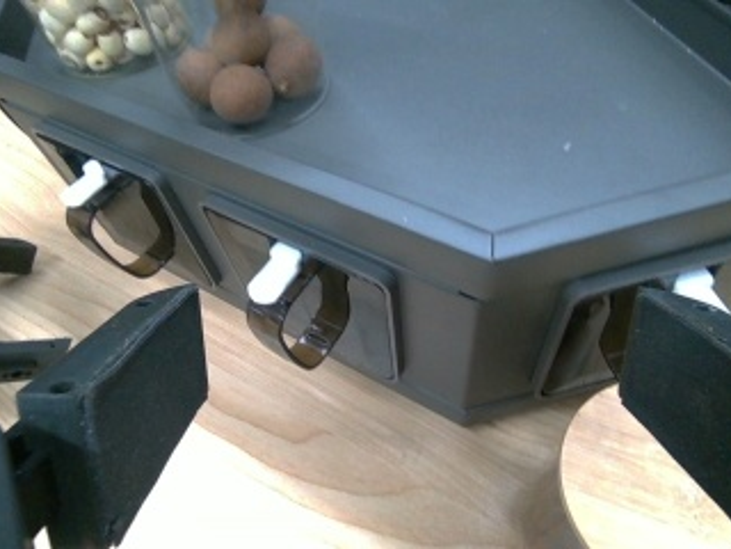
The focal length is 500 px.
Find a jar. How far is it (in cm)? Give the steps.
Pixel: (241, 56)
Opposite edges: (163, 67), (323, 67)
Apparent size = 323 - 163 = 160 px
Actual size ≈ 5.9 cm
Distance = focal length × actual size / apparent size = 500 × 5.9 / 160 = 18.4 cm
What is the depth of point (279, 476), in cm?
23.7
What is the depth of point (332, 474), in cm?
23.5
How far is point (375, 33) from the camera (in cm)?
23.1
